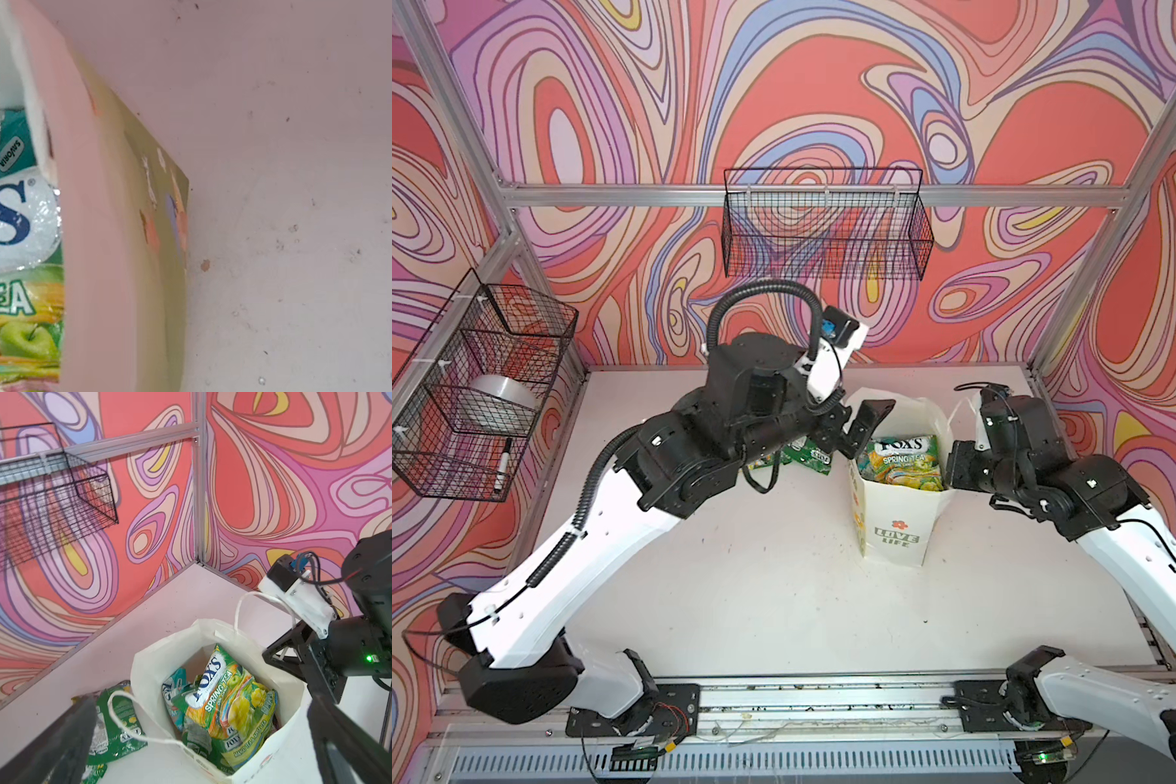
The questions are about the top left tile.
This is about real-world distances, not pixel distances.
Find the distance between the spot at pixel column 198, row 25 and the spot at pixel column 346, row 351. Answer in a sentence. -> It's about 9.7 inches.
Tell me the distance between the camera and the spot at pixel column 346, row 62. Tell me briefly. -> Looks like 16.0 inches.
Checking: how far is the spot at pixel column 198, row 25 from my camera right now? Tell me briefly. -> Approximately 16.4 inches.
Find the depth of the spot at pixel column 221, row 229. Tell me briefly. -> 14.6 inches, roughly.
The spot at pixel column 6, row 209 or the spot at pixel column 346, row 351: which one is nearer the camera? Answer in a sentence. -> It's the spot at pixel column 6, row 209.
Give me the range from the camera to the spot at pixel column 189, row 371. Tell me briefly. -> Looks like 13.6 inches.
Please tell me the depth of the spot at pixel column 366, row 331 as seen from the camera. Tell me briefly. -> Maybe 14.0 inches.
